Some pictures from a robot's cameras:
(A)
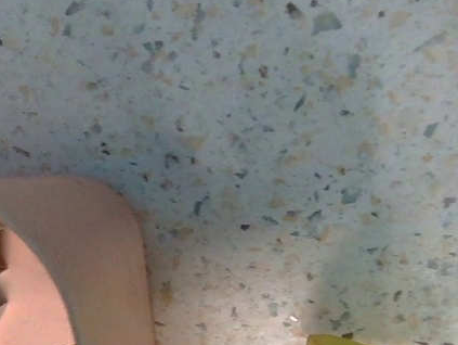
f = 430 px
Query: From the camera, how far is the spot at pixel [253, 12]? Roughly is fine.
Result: 3 in.
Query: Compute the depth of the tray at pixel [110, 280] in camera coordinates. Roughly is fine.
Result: 3 in.
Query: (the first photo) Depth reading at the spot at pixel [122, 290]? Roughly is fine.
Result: 3 in.
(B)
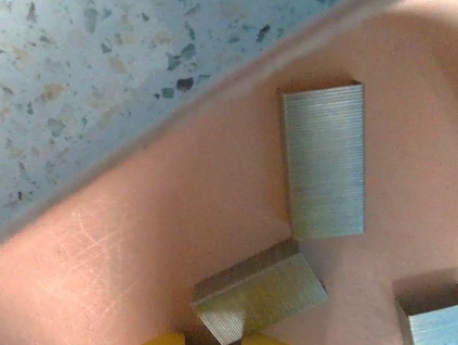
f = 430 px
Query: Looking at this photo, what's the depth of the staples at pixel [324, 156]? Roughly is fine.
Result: 3 in.
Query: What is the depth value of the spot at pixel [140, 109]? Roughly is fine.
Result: 3 in.
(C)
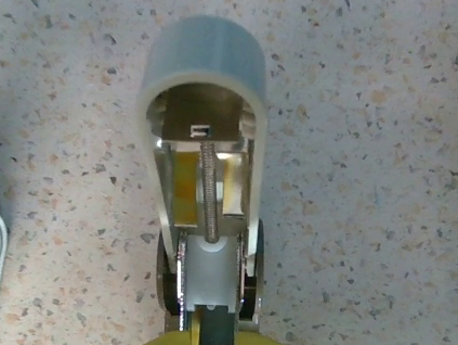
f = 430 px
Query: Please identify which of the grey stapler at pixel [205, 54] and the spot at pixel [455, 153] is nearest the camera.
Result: The grey stapler at pixel [205, 54].
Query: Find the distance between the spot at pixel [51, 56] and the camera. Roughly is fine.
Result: 5 in.
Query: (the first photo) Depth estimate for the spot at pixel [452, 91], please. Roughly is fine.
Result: 3 in.
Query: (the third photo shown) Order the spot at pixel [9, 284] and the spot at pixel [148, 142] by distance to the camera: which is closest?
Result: The spot at pixel [148, 142].
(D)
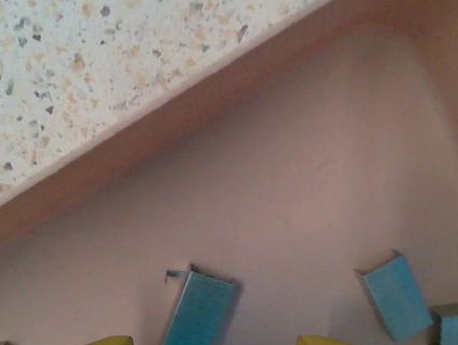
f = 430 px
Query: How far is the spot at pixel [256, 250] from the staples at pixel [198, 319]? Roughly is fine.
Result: 1 in.
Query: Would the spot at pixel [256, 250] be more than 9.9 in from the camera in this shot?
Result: No.
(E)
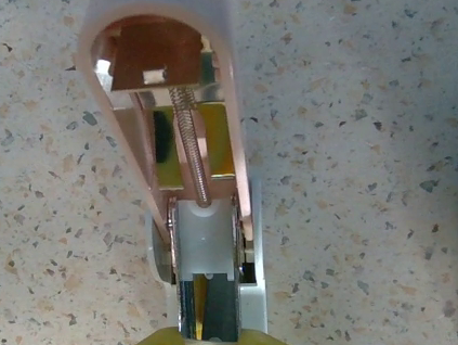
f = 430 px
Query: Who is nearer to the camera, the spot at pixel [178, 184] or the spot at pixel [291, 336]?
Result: The spot at pixel [178, 184].
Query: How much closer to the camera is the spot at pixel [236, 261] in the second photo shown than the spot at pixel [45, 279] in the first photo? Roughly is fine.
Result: 1 in.
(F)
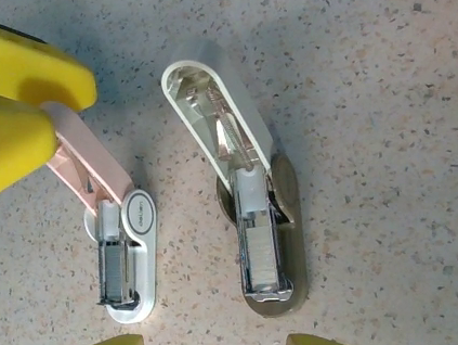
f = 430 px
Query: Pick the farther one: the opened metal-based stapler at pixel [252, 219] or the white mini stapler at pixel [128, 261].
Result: The white mini stapler.
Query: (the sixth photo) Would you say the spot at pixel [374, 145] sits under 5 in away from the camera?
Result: No.
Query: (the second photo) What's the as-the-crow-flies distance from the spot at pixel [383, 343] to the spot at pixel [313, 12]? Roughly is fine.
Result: 3 in.
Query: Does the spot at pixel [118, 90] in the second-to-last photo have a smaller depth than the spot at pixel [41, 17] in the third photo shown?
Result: Yes.
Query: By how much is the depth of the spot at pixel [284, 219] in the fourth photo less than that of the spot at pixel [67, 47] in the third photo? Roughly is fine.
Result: 1 in.
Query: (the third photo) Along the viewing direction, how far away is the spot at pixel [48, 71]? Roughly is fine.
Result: 5 in.
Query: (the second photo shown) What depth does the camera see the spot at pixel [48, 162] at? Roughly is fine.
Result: 3 in.
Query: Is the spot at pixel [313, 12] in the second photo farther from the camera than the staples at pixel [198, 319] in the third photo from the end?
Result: No.
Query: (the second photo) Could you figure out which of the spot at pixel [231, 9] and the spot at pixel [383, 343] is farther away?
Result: The spot at pixel [383, 343].
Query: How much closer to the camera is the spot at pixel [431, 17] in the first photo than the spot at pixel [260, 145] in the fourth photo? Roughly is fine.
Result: 1 in.
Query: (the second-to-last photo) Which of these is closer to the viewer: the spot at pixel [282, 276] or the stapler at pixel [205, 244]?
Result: The stapler at pixel [205, 244].
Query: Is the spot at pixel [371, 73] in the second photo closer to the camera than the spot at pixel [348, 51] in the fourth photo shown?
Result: Yes.
